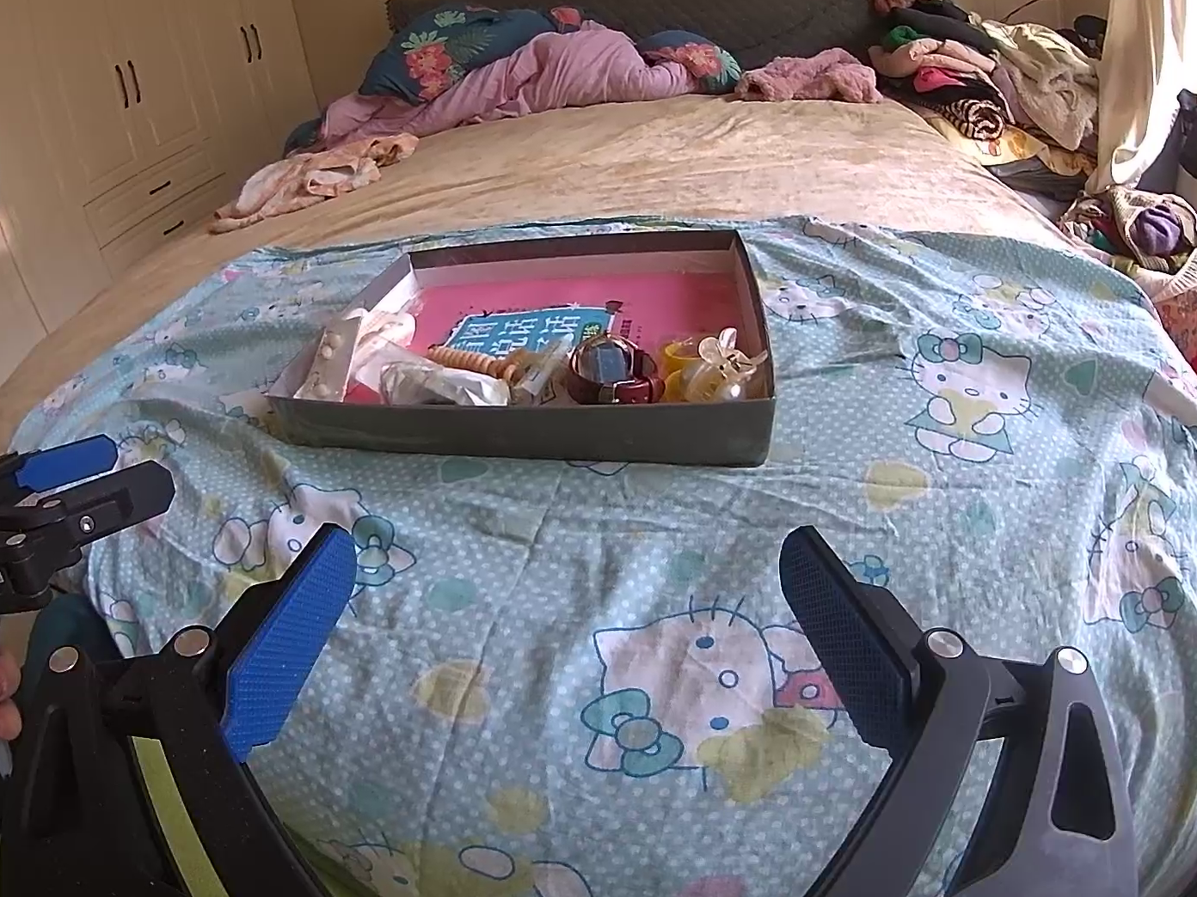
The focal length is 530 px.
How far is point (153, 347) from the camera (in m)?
0.497
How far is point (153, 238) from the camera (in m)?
1.706
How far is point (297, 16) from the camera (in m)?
2.150
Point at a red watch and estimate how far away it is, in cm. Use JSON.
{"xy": [607, 373], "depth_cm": 27.3}
